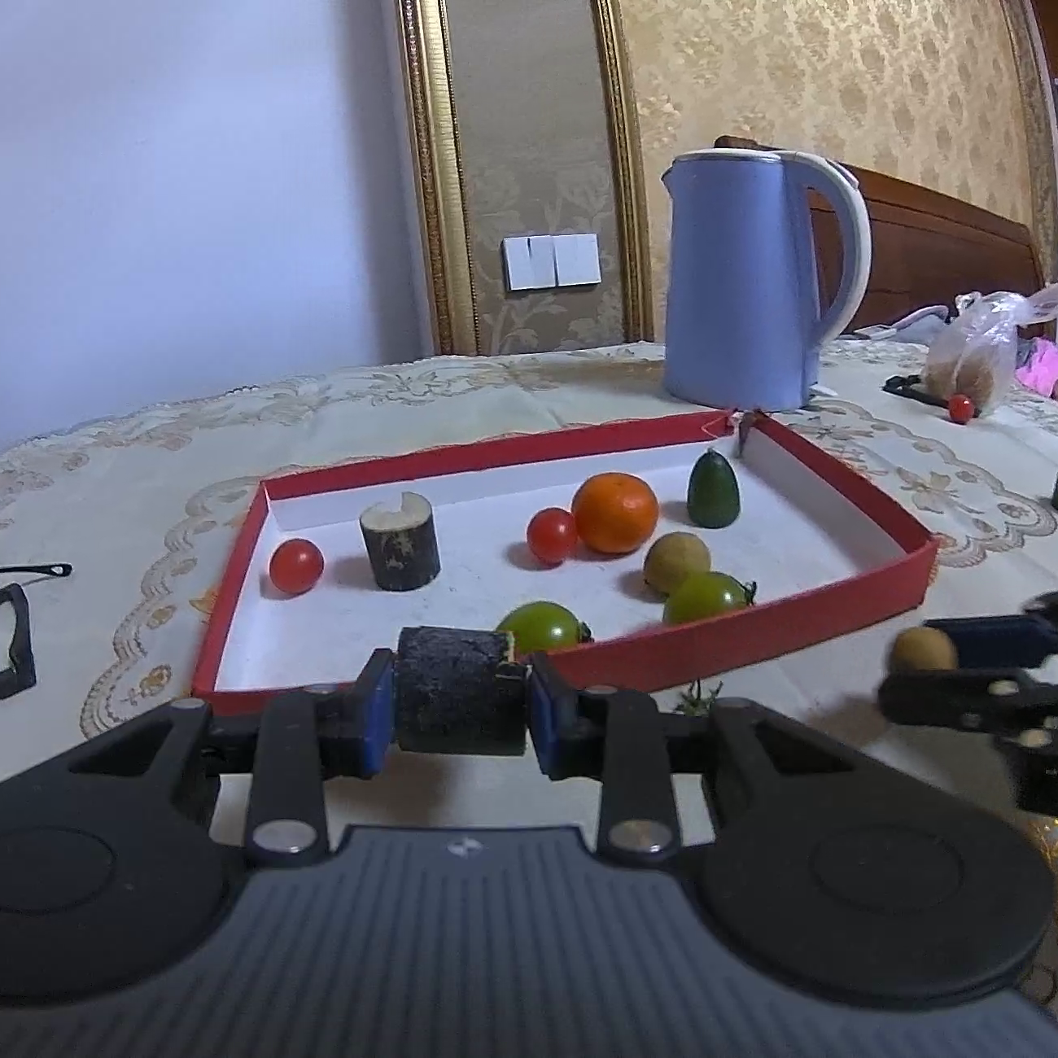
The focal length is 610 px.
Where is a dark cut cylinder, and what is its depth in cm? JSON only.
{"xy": [399, 547], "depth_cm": 27.5}
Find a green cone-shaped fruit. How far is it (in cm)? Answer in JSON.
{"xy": [713, 489], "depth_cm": 30.4}
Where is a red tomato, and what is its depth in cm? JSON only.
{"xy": [959, 407], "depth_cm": 42.0}
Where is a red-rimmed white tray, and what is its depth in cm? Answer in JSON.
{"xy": [652, 649], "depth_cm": 19.2}
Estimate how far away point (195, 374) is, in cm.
93.3
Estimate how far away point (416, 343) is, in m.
1.036
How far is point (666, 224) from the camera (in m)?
1.018
